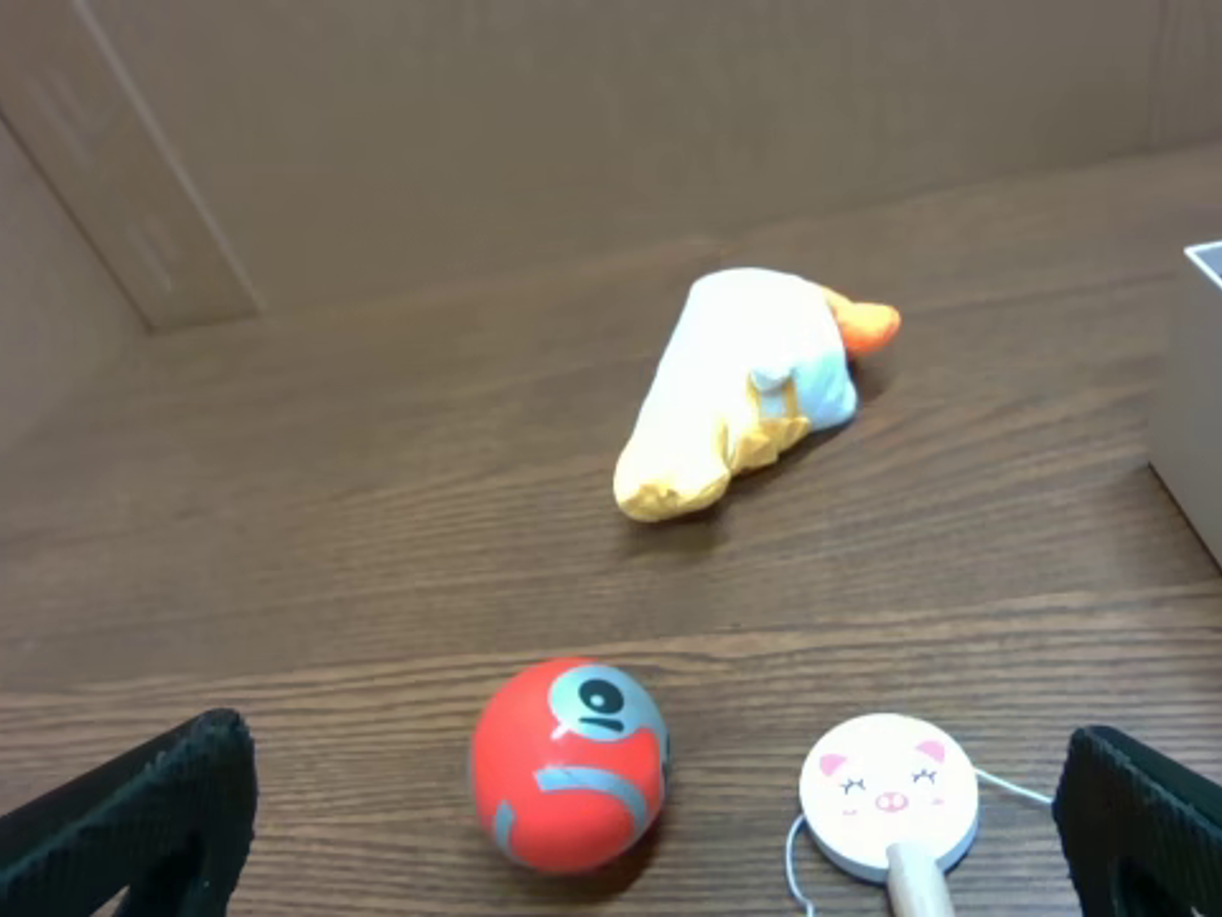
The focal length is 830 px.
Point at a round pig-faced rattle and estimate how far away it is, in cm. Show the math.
Position in the image: (889, 775)
Edges: (805, 815), (976, 815)
Size in the image = 976 - 805 = 171 px
Actual size ≈ 4.7 cm
Depth = focal length * actual size / size in the image = 830 * 4.7 / 171 = 22.8 cm
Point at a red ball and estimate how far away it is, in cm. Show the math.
Position in the image: (571, 739)
Edges: (472, 765), (668, 765)
Size in the image = 668 - 472 = 196 px
Actual size ≈ 5.5 cm
Depth = focal length * actual size / size in the image = 830 * 5.5 / 196 = 23.3 cm
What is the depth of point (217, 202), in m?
0.612
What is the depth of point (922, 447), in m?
0.366
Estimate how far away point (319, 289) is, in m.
0.652
